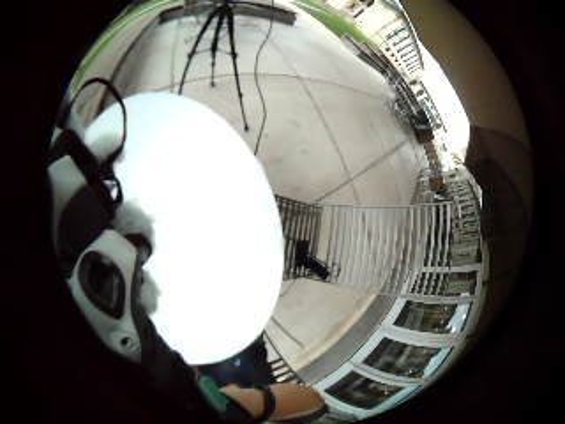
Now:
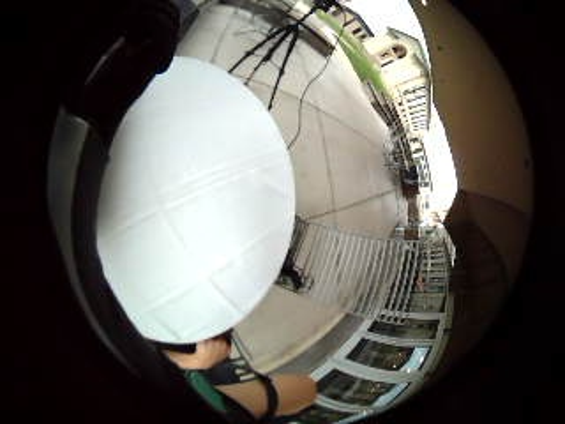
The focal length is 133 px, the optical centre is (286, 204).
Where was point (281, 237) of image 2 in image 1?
[269, 252]
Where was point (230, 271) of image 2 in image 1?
[220, 302]
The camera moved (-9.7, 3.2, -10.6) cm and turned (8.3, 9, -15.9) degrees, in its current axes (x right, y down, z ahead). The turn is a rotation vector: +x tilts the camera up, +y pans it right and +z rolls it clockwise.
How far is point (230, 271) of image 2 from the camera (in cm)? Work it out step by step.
Match in image 1: (220, 302)
Lens distortion: too large to triangulate
Depth ~ 26.9 cm
